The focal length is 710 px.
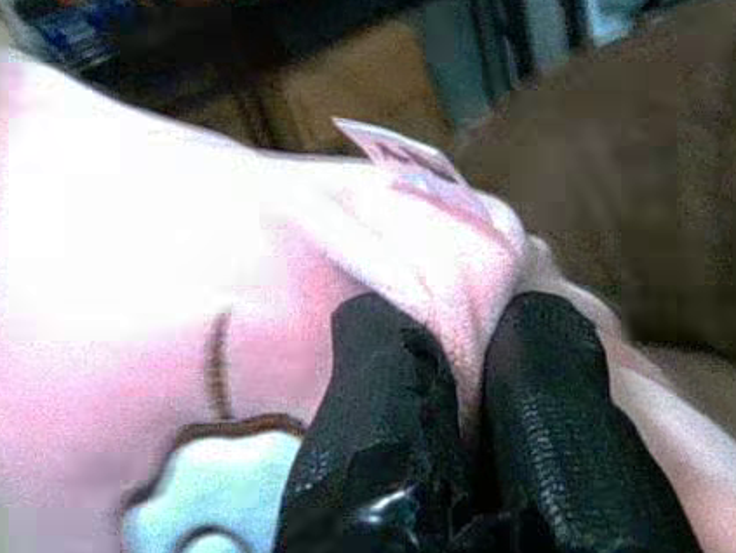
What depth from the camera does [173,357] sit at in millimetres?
119

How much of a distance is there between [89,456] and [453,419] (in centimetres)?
8.1

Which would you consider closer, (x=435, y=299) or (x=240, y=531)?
(x=435, y=299)

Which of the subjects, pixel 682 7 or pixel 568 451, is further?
pixel 682 7

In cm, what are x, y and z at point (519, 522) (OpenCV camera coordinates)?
(1.3, 2.2, 6.2)

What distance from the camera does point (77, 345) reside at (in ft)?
0.41

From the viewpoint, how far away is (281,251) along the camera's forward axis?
0.12 metres

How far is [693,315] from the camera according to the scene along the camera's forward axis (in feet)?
2.35

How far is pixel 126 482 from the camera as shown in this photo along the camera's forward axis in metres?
0.12

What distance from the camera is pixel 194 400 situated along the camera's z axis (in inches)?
4.66

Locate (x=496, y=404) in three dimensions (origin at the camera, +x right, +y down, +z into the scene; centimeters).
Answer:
(1.3, 1.3, 7.2)

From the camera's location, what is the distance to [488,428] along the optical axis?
7.4 centimetres

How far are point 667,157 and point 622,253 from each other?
10.9 centimetres

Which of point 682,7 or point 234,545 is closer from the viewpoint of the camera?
point 234,545

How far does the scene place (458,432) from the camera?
0.07 m

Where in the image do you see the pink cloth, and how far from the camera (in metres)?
[136,294], 0.125 metres

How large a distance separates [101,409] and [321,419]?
2.56 inches

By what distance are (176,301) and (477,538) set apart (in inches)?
2.91
